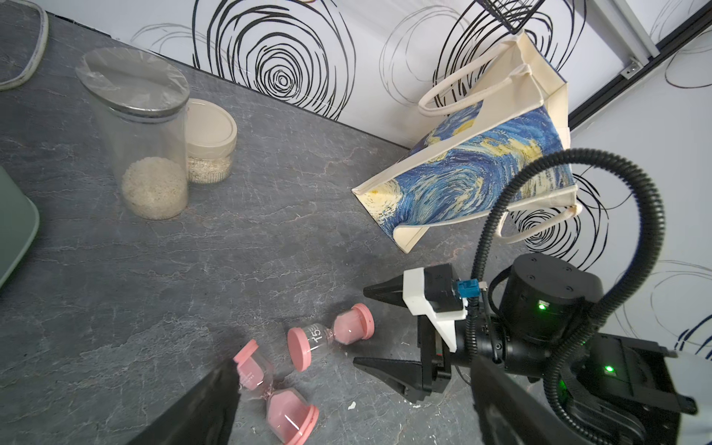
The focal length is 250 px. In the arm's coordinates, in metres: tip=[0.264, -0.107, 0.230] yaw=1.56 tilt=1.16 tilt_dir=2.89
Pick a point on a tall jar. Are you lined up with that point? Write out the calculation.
Tall jar: pixel (137, 87)
Where the gripper would land if it went straight down: (247, 399)
Gap right in the image: about -0.153 m
Gap up in the image: about 0.184 m
Image right, in the arm's axes = (cos(yaw), sin(yaw)) = (cos(1.56), sin(1.56)) = (0.011, 1.000)
Image up, in the arm's axes = (-sin(yaw), cos(yaw)) = (-1.000, 0.011)
Move = gap right * image right + gap up * image up = -0.153 * (0.011, 1.000) + 0.184 * (-1.000, 0.011) = (-0.186, -0.151) m
Goal = tip + move = (0.264, -0.107) + (-0.186, -0.151) = (0.078, -0.258) m
Distance to move = sqrt((-0.186)^2 + (-0.151)^2) = 0.240 m
Lined up (within 0.02 m)? 0.240 >= 0.02, so no
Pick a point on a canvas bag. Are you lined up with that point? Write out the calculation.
Canvas bag: pixel (505, 125)
Where the gripper would land if it went straight down: (247, 399)
Gap right in the image: about 0.204 m
Gap up in the image: about 0.260 m
Image right, in the arm's axes = (cos(yaw), sin(yaw)) = (cos(1.56), sin(1.56)) = (0.011, 1.000)
Image up, in the arm's axes = (-sin(yaw), cos(yaw)) = (-1.000, 0.011)
Move = gap right * image right + gap up * image up = 0.204 * (0.011, 1.000) + 0.260 * (-1.000, 0.011) = (-0.258, 0.207) m
Goal = tip + move = (0.264, -0.107) + (-0.258, 0.207) = (0.006, 0.100) m
Distance to move = sqrt((-0.258)^2 + 0.207^2) = 0.331 m
Lined up (within 0.02 m)? 0.331 >= 0.02, so no
